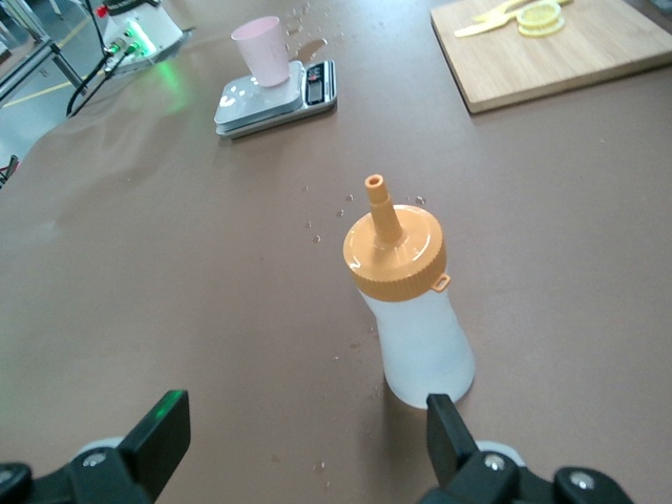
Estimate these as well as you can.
Sweeping across the picture rightward, which of the pink cup or the orange cap @ (x=393, y=247) gets touched first?
the pink cup

If x runs from the photo's left edge rightward, is the pink cup's x minus the orange cap @ (x=393, y=247)'s x positive?
no

If a robot cleared objects in order of distance from the camera, nearest first, would the pink cup be cleared before the orange cap @ (x=393, y=247)?
no

